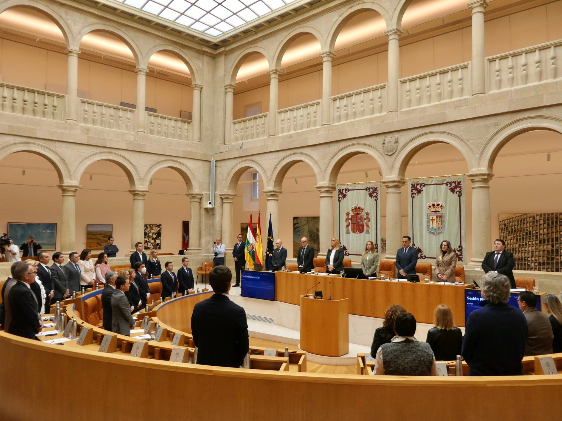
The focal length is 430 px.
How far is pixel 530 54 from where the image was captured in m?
9.12

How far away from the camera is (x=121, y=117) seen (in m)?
13.6

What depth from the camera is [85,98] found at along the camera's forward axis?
14688 millimetres

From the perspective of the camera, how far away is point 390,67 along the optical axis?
11.2 meters

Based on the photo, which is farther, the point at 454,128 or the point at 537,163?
the point at 537,163

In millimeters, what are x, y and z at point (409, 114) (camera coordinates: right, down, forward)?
(3234, -2414, 10742)

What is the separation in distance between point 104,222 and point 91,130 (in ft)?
18.3

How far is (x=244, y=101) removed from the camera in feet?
65.2

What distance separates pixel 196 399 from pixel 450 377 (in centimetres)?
150

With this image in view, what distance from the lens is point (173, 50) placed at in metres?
14.7

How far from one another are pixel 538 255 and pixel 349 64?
9046mm

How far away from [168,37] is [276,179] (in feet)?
19.8

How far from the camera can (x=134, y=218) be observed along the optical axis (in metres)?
13.9

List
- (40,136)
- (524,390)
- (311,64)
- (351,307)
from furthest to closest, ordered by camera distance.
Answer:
1. (311,64)
2. (40,136)
3. (351,307)
4. (524,390)

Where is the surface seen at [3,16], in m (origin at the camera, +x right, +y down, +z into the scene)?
(-8.62, -6.05, 13.29)

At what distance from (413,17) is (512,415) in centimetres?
1305

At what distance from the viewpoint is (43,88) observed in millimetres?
15148

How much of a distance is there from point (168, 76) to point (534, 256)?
15123 millimetres

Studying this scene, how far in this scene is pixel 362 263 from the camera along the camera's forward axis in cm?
982

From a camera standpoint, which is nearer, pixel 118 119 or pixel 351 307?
pixel 351 307

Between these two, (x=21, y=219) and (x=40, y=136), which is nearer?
(x=40, y=136)

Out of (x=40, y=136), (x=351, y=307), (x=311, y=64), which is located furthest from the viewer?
(x=311, y=64)

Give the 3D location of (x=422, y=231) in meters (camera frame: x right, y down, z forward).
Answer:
(3.46, 0.51, 10.48)
